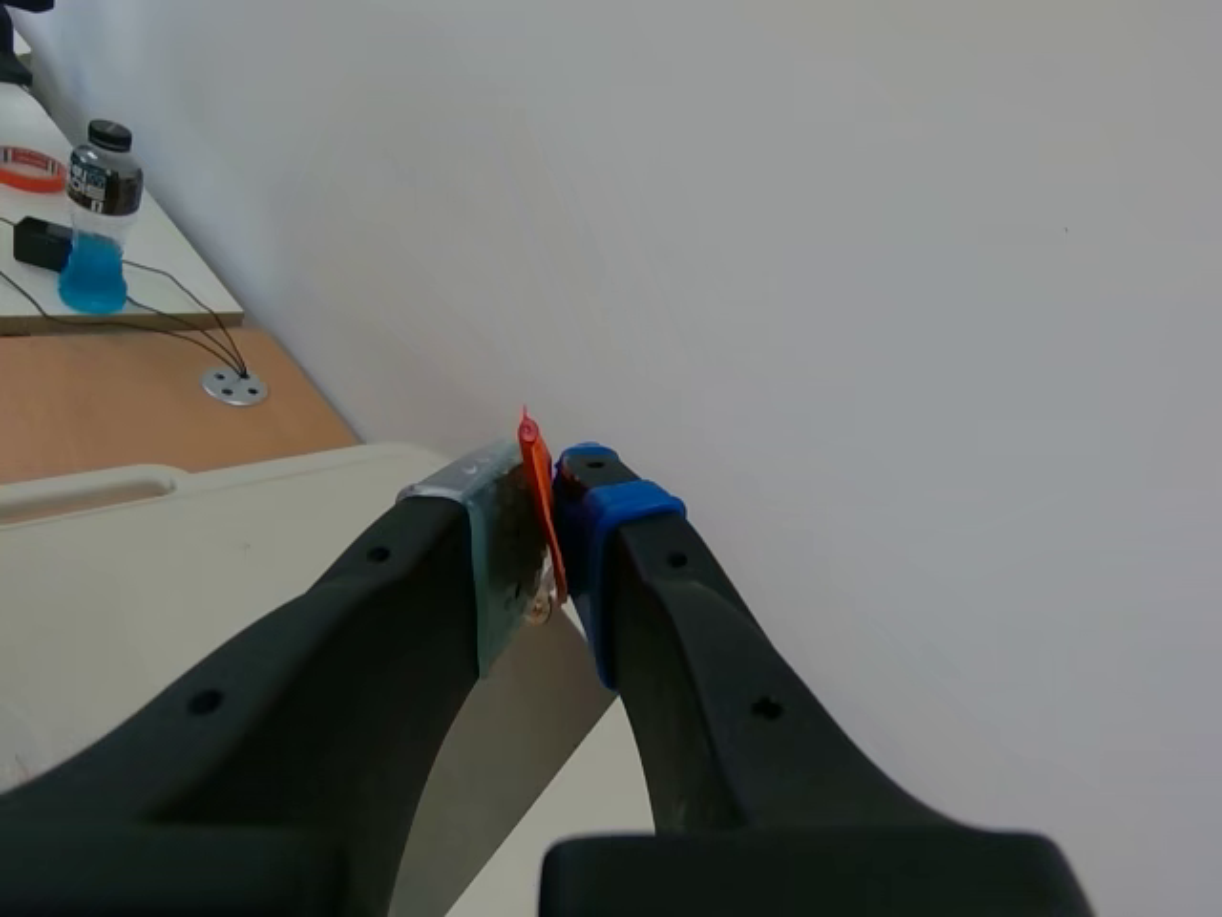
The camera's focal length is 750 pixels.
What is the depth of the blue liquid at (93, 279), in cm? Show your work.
True span ≈ 9.3 cm
Opposite edges: (93, 235), (93, 314)
Span in the image = 314 - 235 = 79 px
Depth = focal length · true span / span in the image = 750 · 9.3 / 79 = 88.3 cm
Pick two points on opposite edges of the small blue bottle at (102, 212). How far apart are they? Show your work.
True span ≈ 23.0 cm
Opposite edges: (94, 314), (110, 122)
Span in the image = √((110 - 94)² + (314 - 122)²) = 193 px
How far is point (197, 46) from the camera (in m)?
1.011
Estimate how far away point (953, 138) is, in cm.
49.7
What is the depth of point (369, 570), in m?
0.086
